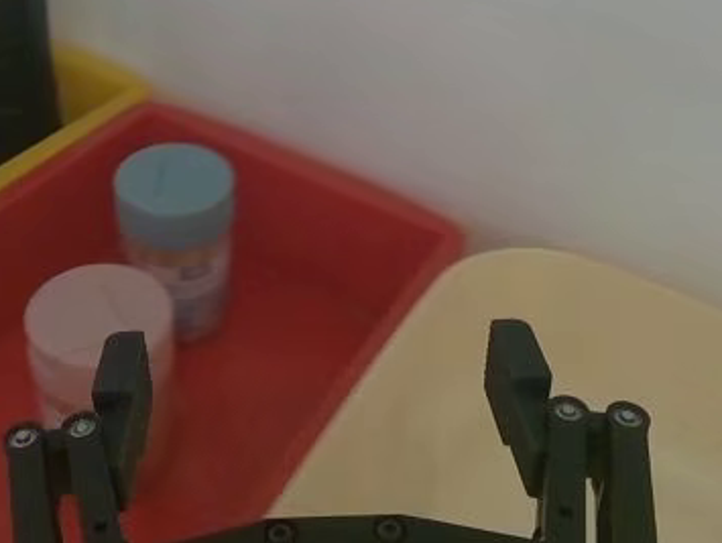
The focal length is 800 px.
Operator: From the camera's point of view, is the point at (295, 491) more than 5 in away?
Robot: Yes
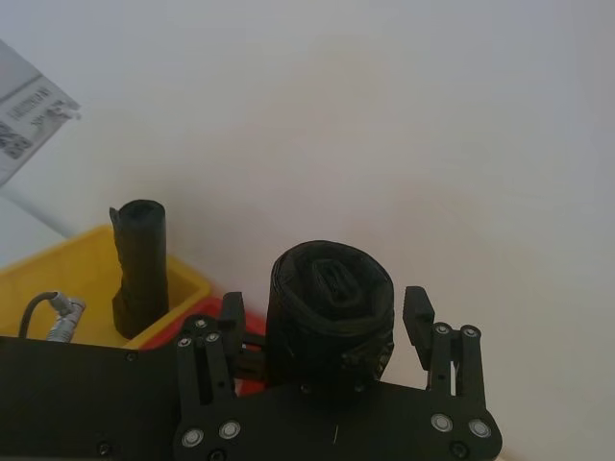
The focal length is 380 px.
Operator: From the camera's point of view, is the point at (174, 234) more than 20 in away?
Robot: No
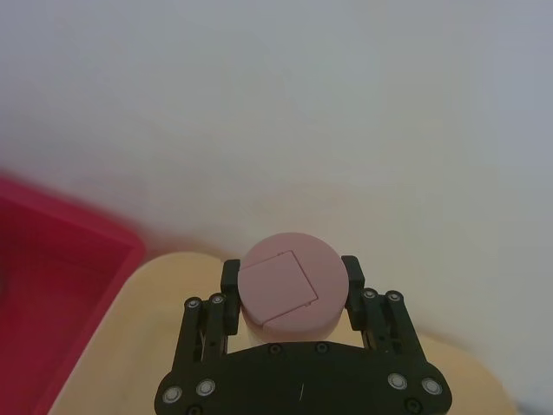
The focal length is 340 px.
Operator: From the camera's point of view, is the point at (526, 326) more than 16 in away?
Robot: No
